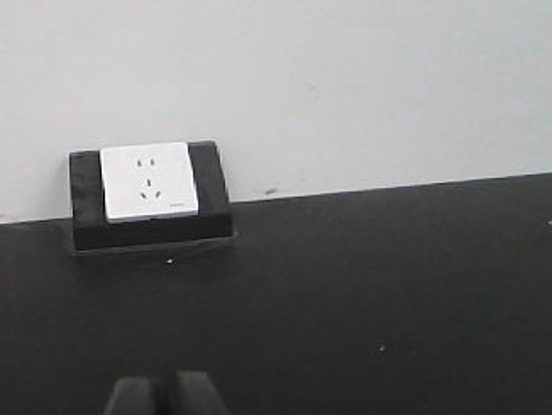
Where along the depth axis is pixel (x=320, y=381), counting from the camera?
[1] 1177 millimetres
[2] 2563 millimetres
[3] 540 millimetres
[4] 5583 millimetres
3
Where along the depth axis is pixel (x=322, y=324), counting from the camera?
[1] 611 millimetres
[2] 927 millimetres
1
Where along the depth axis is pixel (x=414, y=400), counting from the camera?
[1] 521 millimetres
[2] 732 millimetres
1
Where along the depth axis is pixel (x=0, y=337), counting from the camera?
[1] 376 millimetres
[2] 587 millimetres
2
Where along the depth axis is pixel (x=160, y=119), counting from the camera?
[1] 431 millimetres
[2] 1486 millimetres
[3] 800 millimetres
3
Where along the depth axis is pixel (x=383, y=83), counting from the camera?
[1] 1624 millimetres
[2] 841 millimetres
2
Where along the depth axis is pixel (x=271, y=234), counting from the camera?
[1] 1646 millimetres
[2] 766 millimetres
2
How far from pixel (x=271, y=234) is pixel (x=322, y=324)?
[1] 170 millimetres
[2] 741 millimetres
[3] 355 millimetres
1
